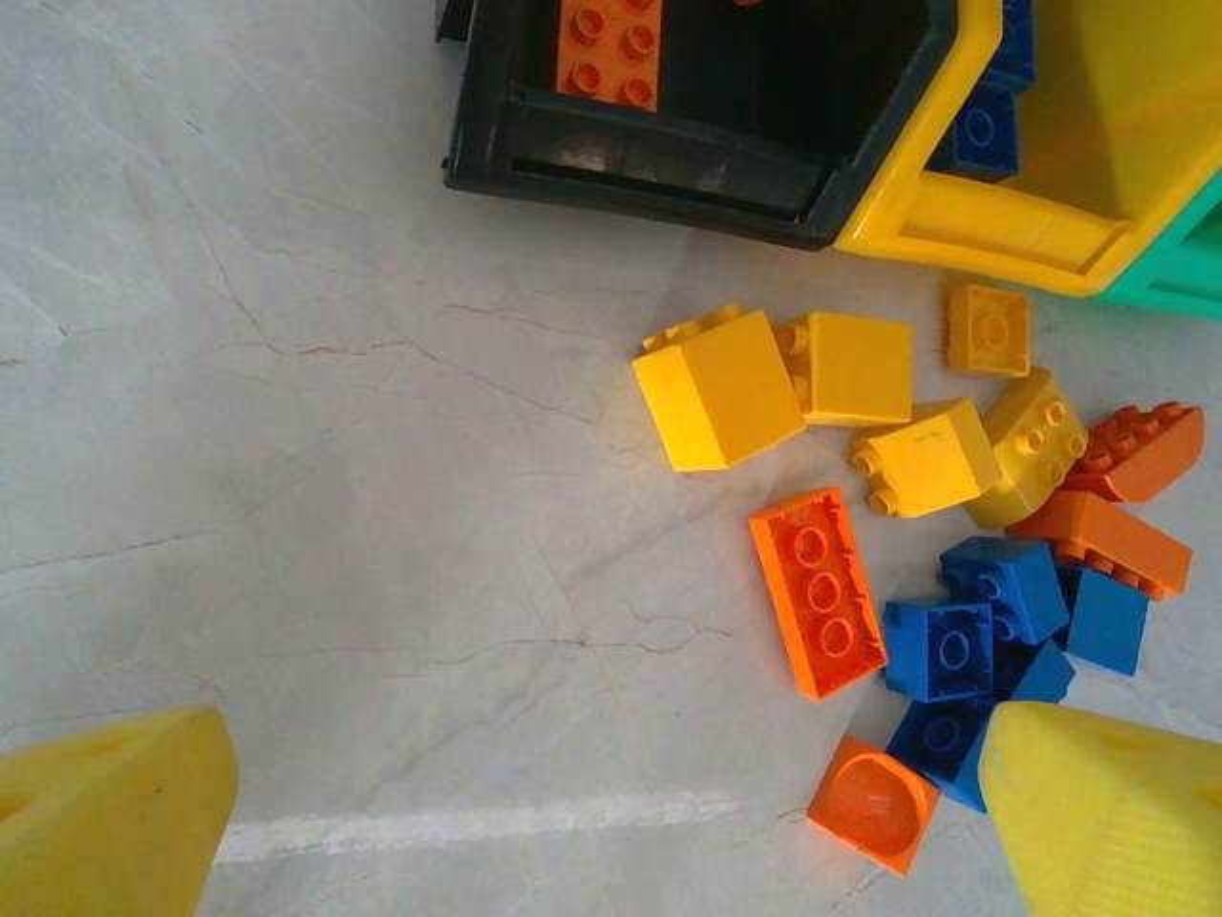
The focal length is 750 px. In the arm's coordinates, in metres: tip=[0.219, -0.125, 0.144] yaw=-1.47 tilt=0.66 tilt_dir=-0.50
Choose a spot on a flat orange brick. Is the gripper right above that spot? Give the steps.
Flat orange brick: pixel (816, 591)
Going straight down, the gripper lands at: (418, 622)
Offset right in the picture ≈ 0.129 m
Offset up in the picture ≈ 0.003 m
Picture right, in the arm's axes = (cos(yaw), sin(yaw)) = (cos(-1.47), sin(-1.47)) = (0.101, -0.995)
Picture up, in the arm's axes = (-sin(yaw), cos(yaw)) = (0.995, 0.101)
Move = offset right × picture right + offset up × picture up = 0.129 × (0.101, -0.995) + 0.003 × (0.995, 0.101) = (0.016, -0.128) m
Goal = tip + move = (0.219, -0.125) + (0.016, -0.128) = (0.235, -0.253) m
Distance to move = √(0.016² + (-0.128)²) = 0.129 m
Lined up (within 0.02 m)? 0.129 ≥ 0.02, so no
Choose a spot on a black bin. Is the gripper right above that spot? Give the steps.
Black bin: pixel (631, 163)
Going straight down, the gripper lands at: (418, 622)
Offset right in the picture ≈ 0.048 m
Offset up in the picture ≈ 0.123 m
Picture right, in the arm's axes = (cos(yaw), sin(yaw)) = (cos(-1.47), sin(-1.47)) = (0.101, -0.995)
Picture up, in the arm's axes = (-sin(yaw), cos(yaw)) = (0.995, 0.101)
Move = offset right × picture right + offset up × picture up = 0.048 × (0.101, -0.995) + 0.123 × (0.995, 0.101) = (0.127, -0.035) m
Goal = tip + move = (0.219, -0.125) + (0.127, -0.035) = (0.346, -0.160) m
Distance to move = √(0.127² + (-0.035)²) = 0.132 m
Lined up (within 0.02 m)? 0.132 ≥ 0.02, so no
